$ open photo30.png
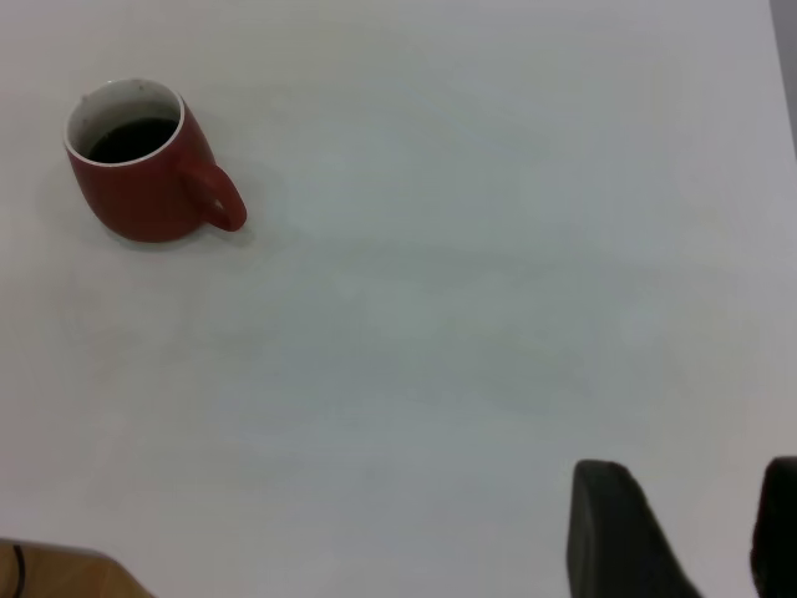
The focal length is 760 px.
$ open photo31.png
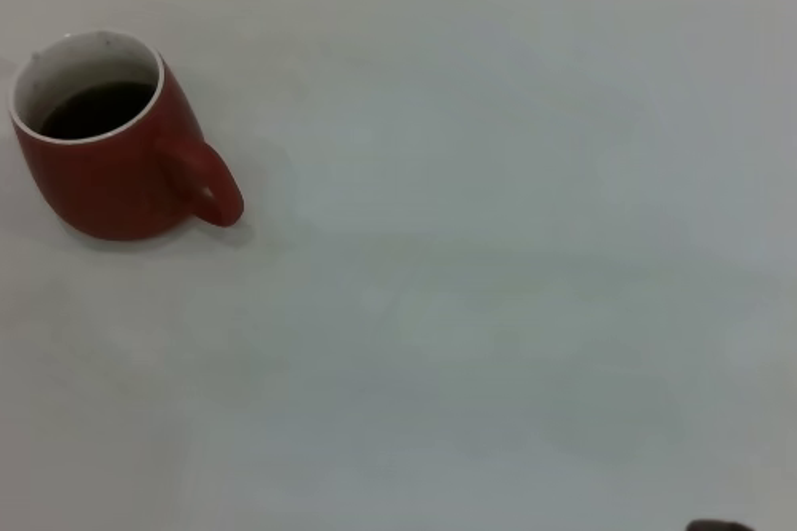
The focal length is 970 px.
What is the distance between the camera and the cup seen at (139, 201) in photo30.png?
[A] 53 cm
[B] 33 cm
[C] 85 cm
A
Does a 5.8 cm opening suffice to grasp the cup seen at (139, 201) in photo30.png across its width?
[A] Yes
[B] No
B
